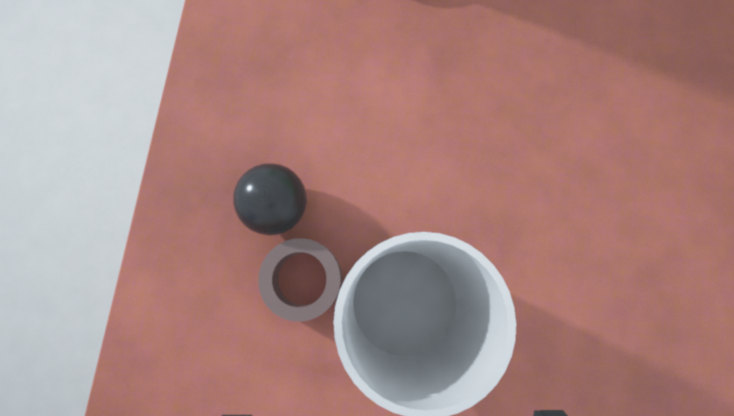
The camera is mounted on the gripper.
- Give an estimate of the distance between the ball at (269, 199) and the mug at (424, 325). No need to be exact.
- 5in
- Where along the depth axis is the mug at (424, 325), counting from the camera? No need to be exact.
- 11in
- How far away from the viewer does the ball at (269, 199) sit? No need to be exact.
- 10in
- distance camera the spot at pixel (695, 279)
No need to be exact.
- 11in
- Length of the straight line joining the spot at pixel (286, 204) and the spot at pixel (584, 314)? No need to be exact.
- 8in
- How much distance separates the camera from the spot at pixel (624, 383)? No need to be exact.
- 11in
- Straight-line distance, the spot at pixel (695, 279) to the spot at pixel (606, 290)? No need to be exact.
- 2in
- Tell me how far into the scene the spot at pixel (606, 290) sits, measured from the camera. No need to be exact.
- 11in
